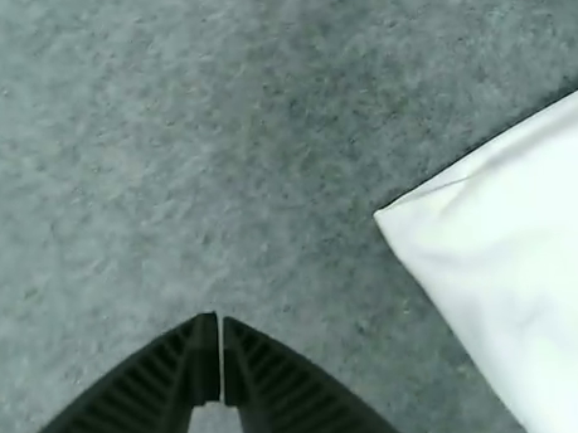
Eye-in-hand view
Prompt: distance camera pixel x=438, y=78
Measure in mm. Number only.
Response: 281

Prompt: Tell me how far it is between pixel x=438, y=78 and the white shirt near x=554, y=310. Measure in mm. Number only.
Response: 119

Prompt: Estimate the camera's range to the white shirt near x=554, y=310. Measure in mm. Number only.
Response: 260

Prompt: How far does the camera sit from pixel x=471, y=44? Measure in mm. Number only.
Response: 282

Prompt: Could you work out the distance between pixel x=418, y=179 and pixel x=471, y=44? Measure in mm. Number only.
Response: 69

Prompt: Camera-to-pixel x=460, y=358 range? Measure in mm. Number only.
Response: 262

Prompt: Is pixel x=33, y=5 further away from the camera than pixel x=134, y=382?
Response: yep

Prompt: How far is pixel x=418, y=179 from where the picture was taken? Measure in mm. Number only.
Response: 276

